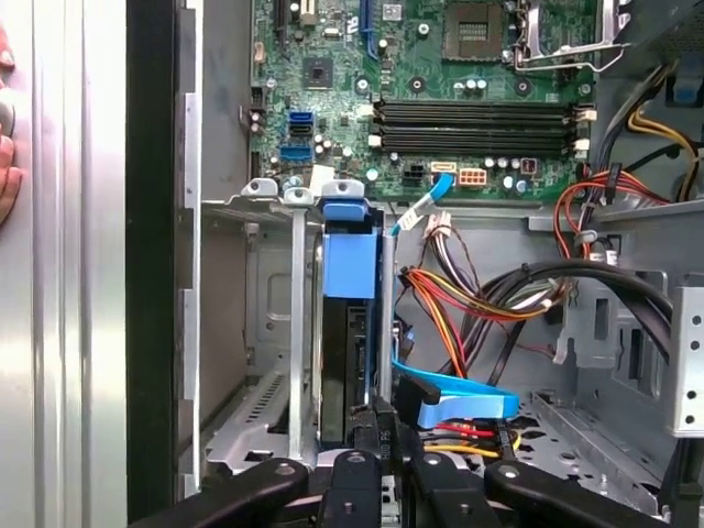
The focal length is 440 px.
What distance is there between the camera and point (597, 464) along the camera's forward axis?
0.223 meters

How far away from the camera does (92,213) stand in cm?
34.1

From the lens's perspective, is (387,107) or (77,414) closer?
(387,107)

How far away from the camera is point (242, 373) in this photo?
31.0cm

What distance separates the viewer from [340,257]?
0.583 feet

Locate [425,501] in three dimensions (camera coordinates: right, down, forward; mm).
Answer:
(16, 51, 95)

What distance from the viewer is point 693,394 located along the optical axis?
171 millimetres

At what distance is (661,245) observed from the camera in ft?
0.757

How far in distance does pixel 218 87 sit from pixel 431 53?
6.02 inches

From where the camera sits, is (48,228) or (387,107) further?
(48,228)

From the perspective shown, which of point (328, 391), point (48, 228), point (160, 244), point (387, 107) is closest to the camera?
point (160, 244)

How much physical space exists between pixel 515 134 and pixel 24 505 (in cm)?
47.7

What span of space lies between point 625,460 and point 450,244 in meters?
0.169

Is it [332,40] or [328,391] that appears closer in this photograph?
[328,391]

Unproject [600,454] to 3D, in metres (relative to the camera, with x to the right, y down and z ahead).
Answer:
(0.129, 0.097, 0.224)

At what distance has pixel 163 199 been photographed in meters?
0.163

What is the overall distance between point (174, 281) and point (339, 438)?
0.308 feet

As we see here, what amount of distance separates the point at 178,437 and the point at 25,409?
0.876 feet

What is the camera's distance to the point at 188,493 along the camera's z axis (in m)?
0.174

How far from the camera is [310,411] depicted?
0.632 ft

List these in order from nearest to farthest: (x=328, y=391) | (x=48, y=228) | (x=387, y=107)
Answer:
1. (x=328, y=391)
2. (x=387, y=107)
3. (x=48, y=228)

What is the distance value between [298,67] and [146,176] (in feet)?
0.619

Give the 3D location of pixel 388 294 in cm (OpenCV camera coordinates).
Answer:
(1.6, 1.1, 18.7)
